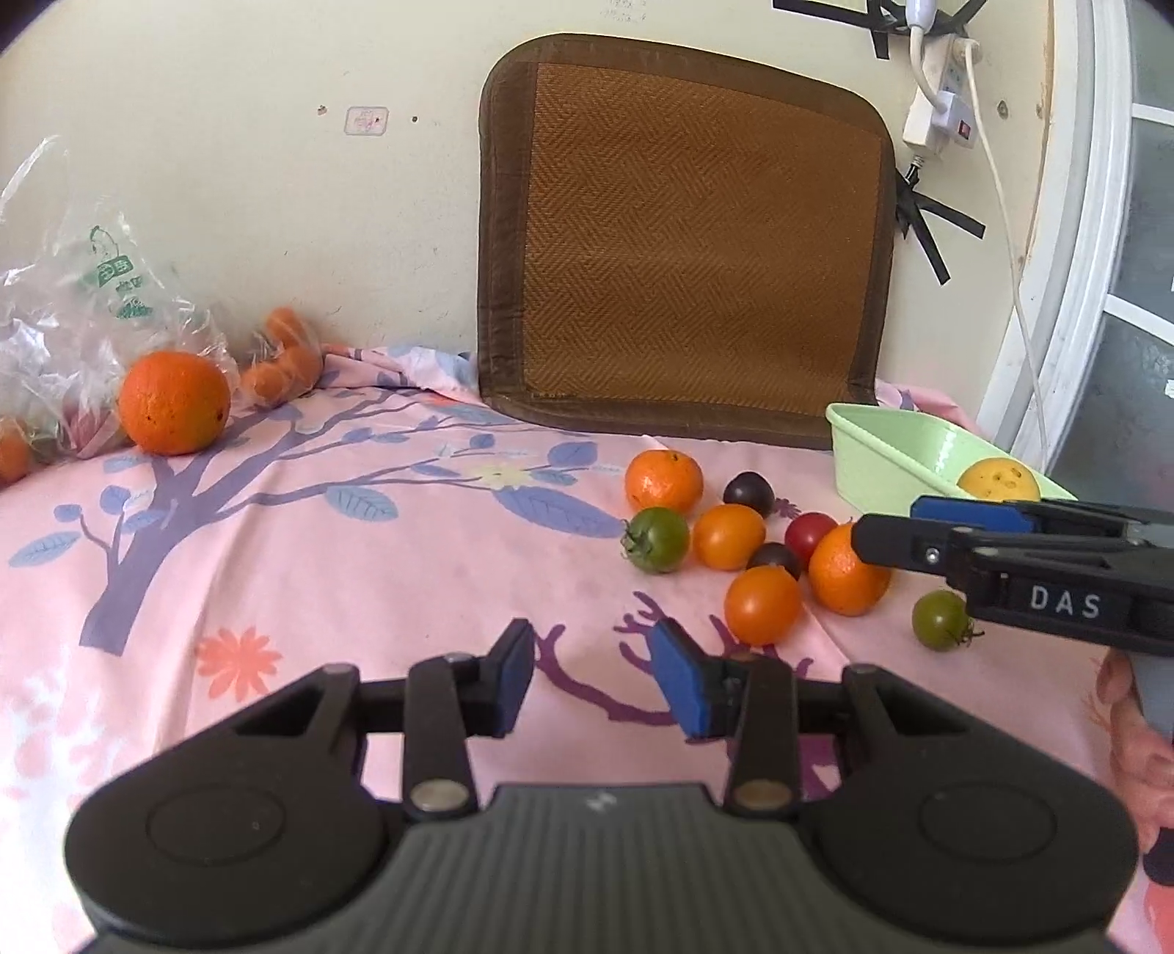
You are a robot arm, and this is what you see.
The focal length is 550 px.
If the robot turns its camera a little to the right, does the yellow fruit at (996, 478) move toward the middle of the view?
yes

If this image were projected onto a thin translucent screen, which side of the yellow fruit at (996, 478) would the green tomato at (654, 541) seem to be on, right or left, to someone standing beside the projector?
left

